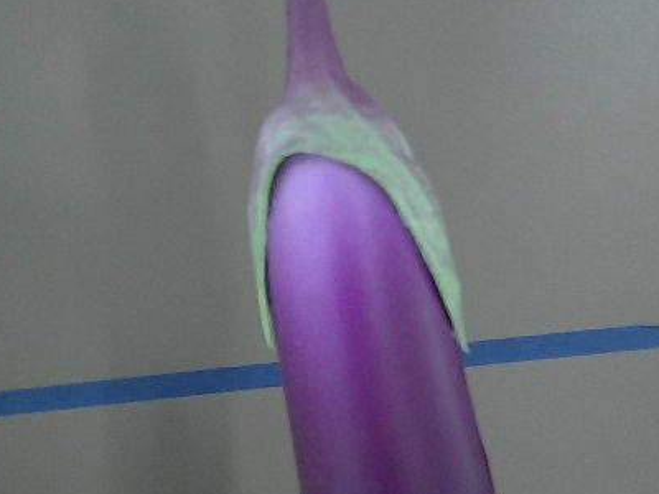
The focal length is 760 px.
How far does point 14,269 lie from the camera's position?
0.327 metres

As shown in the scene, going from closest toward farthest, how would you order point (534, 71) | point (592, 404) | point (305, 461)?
1. point (305, 461)
2. point (592, 404)
3. point (534, 71)

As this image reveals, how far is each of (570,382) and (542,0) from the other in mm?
161

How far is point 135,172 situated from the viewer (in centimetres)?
32.9

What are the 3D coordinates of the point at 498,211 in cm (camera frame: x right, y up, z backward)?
(7.0, 1.5, -31.4)

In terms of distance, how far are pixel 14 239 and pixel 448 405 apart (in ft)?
0.800

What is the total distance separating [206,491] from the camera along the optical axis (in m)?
0.308

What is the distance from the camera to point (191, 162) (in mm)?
328

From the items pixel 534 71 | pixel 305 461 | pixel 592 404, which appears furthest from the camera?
pixel 534 71

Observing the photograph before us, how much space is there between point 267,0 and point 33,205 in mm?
131

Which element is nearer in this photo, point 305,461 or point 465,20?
point 305,461

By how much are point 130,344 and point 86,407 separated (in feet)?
0.102

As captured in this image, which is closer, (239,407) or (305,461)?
(305,461)

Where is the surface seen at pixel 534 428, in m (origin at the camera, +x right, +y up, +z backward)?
(0.083, -0.073, -0.301)

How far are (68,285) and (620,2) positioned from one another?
0.855 feet

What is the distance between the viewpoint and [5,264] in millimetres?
328

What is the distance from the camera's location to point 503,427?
0.302 meters

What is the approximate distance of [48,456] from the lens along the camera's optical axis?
1.034 ft

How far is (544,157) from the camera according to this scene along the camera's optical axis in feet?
1.036

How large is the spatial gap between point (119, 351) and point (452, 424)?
20.8cm

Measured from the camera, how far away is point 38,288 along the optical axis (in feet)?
1.067

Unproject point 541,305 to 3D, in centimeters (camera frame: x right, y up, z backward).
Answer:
(8.7, -2.4, -30.7)

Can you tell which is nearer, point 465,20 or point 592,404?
point 592,404
